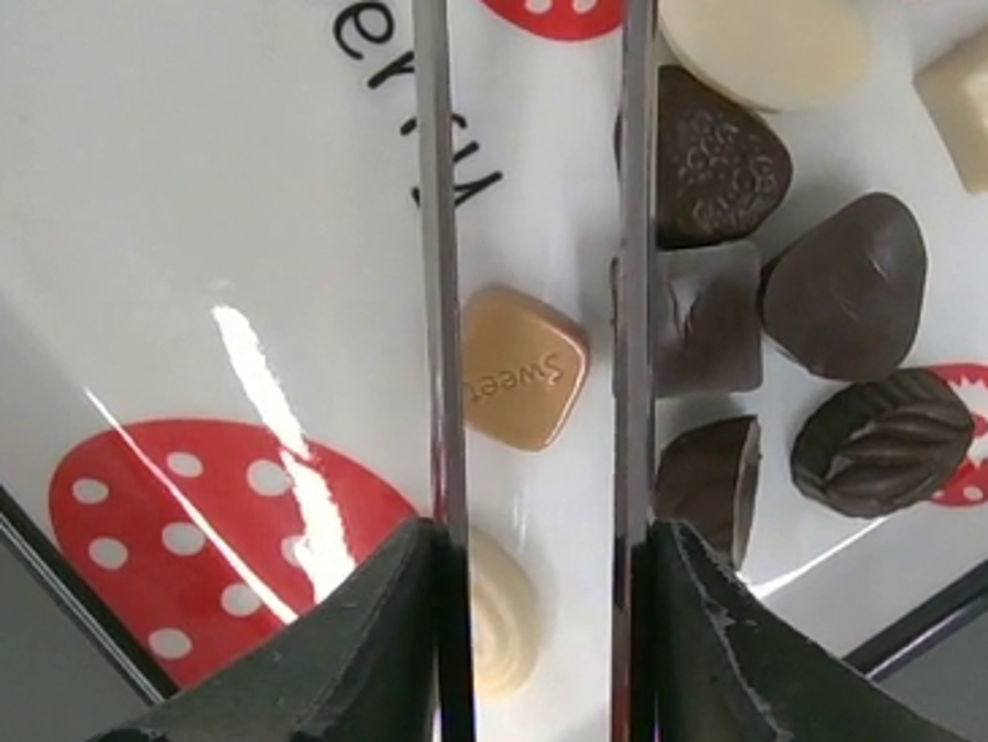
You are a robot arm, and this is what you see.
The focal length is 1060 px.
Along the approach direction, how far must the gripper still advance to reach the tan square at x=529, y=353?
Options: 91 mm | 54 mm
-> 54 mm
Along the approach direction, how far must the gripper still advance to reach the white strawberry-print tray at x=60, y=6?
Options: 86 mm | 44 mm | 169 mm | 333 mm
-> 86 mm
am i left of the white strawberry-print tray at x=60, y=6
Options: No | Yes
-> No
